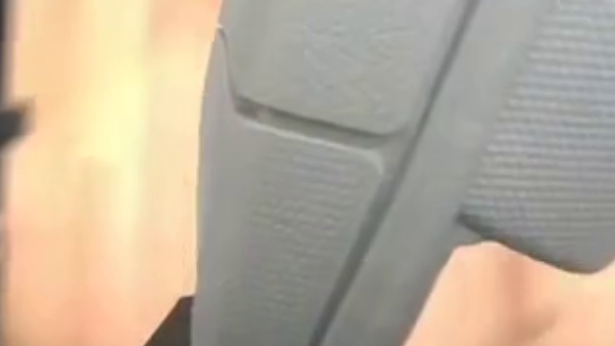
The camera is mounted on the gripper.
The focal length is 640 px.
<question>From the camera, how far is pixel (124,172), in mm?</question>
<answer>About 417 millimetres.</answer>
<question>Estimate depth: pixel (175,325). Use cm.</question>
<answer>Its depth is about 8.9 centimetres.</answer>
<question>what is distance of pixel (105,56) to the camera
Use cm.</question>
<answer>It's 42.5 centimetres away.</answer>
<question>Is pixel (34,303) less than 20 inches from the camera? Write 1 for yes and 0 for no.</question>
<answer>1</answer>
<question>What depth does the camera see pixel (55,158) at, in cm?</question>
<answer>The camera is 42.2 centimetres from pixel (55,158).</answer>
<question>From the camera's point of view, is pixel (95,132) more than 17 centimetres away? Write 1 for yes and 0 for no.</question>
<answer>1</answer>
